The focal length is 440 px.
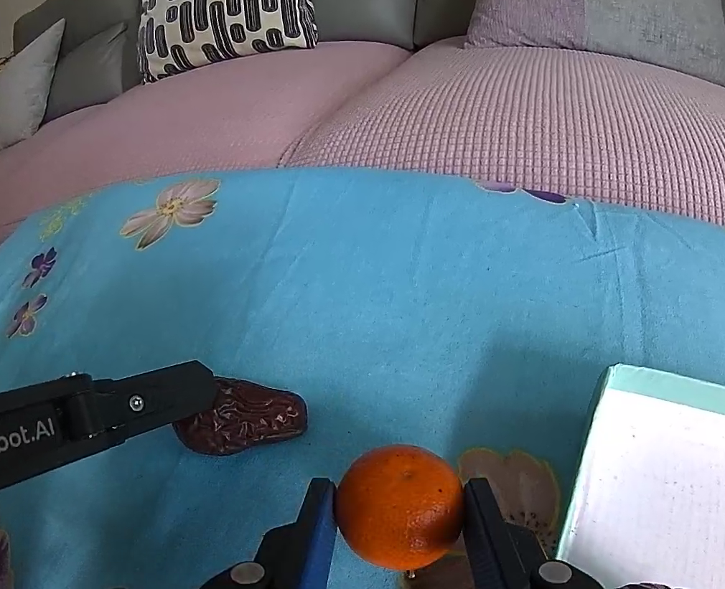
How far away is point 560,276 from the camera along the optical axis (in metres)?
0.202

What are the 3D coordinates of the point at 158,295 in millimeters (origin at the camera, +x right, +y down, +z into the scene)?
(-122, -3, 245)

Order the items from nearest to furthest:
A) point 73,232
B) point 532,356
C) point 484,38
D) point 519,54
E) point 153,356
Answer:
point 532,356 → point 153,356 → point 73,232 → point 519,54 → point 484,38

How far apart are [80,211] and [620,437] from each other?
0.456 m

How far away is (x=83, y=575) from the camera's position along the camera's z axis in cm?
13.0

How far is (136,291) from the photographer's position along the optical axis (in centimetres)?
25.3

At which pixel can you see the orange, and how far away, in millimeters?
(400, 506), 98 millimeters

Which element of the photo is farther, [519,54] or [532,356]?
[519,54]

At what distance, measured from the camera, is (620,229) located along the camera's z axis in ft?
0.724

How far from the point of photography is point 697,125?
12.30 inches

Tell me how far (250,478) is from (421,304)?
10.8 centimetres

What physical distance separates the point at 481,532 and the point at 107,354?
0.221 meters

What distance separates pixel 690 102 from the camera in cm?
34.9

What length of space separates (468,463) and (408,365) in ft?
0.164

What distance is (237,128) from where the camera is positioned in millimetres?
455

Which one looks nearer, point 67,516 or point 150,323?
point 67,516

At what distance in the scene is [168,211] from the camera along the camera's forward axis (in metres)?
0.313

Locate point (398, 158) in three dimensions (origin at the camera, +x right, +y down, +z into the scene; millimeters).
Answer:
(26, -109, 339)
